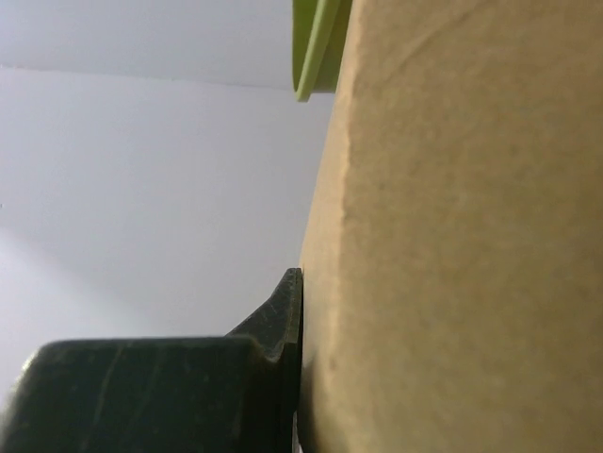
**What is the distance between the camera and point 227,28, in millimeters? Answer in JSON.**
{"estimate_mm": 625}

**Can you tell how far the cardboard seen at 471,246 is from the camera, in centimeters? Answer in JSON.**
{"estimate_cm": 5.4}

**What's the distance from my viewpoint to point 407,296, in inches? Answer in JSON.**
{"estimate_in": 2.1}

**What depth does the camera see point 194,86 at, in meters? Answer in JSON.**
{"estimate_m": 0.786}

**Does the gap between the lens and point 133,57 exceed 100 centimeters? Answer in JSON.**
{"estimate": false}

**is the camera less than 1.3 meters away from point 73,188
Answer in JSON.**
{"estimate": true}

